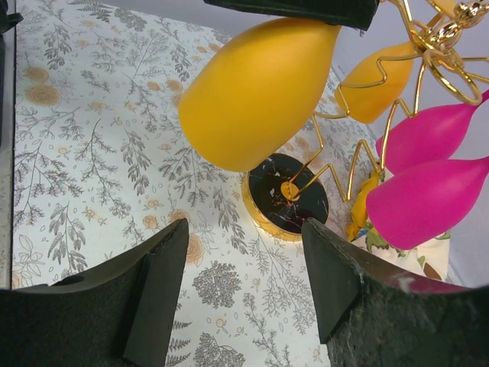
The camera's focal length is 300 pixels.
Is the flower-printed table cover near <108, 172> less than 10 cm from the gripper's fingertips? No
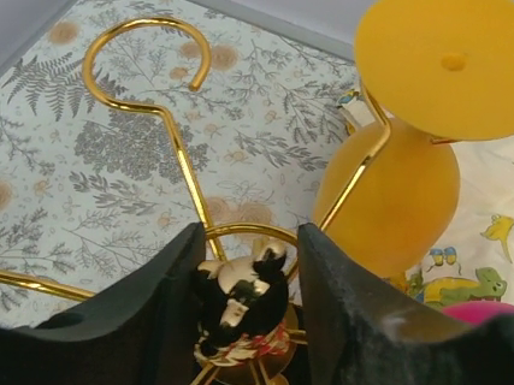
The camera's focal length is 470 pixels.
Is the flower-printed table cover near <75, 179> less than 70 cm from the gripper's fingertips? Yes
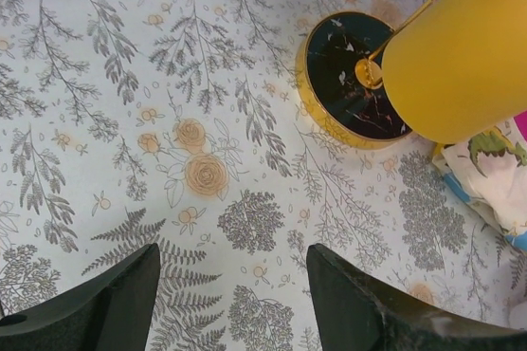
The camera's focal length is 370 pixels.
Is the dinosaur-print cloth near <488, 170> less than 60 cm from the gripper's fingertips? Yes
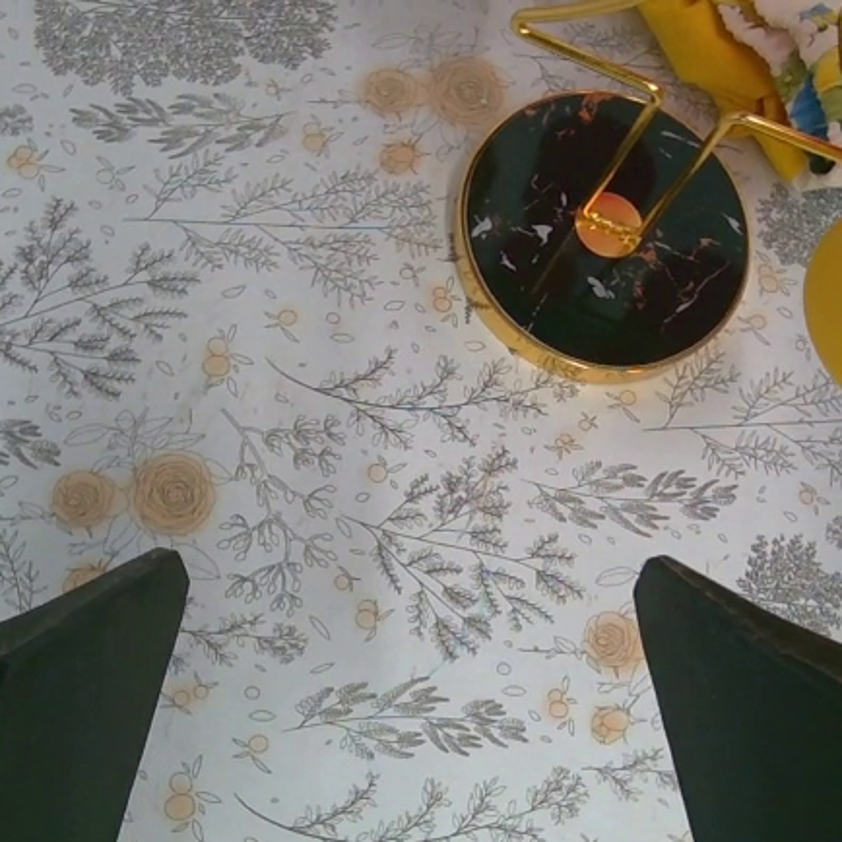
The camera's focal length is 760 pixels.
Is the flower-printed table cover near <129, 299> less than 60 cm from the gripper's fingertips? Yes
